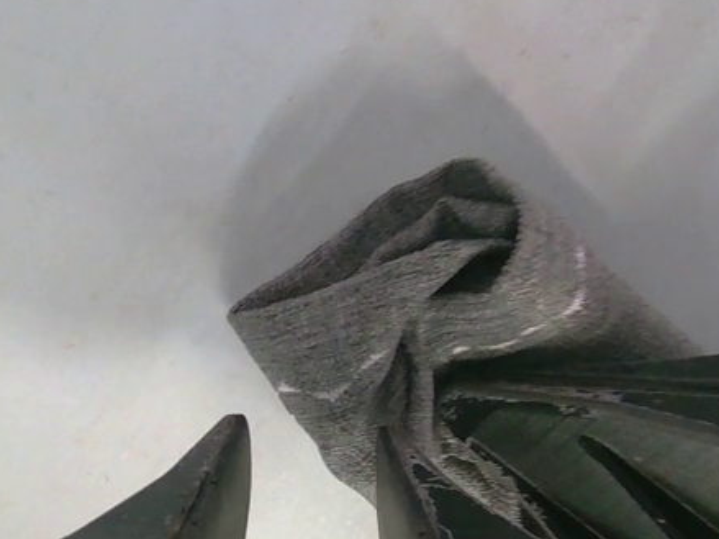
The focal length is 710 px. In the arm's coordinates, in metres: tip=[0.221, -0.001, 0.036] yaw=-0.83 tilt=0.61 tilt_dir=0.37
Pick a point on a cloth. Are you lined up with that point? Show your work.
Cloth: pixel (457, 276)
Going straight down, the gripper lands at: (295, 423)
Gap right in the picture ≈ 0.031 m
Gap up in the picture ≈ 0.035 m
Picture right, in the arm's axes = (cos(yaw), sin(yaw)) = (cos(-0.83), sin(-0.83)) = (0.675, -0.738)
Picture up, in the arm's axes = (-sin(yaw), cos(yaw)) = (0.738, 0.675)
Move = gap right · picture right + gap up · picture up = 0.031 · (0.675, -0.738) + 0.035 · (0.738, 0.675) = (0.047, 0.001) m
Goal = tip + move = (0.221, -0.001) + (0.047, 0.001) = (0.268, 0.000) m
Distance to move = √(0.047² + 0.001²) = 0.047 m
Lined up (within 0.02 m)? 0.047 ≥ 0.02, so no
